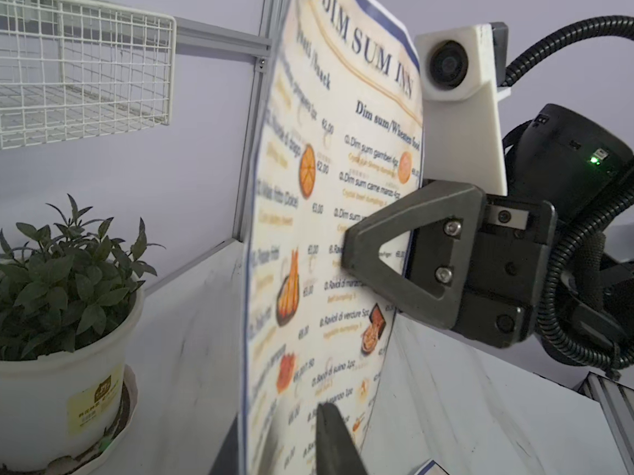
<question>Counting sideways only, which of the menus located at x=337, y=151 or the potted plant located at x=33, y=324 sits farther from the left side of the frame?</question>
<answer>the menus</answer>
<question>To make the menus located at x=337, y=151 as far from the camera as the potted plant located at x=33, y=324, which way would the menus located at x=337, y=151 need to move, away from the camera or toward the camera?</question>
<answer>away from the camera</answer>
<question>In an upside-down mirrored copy of this picture, flipped only top to bottom, which half holds the potted plant located at x=33, y=324: left or right?</question>
<answer>left</answer>
<question>If both were the same real size, which would look bigger in the photo: the menus located at x=337, y=151 or the potted plant located at x=33, y=324?</question>
<answer>the menus</answer>
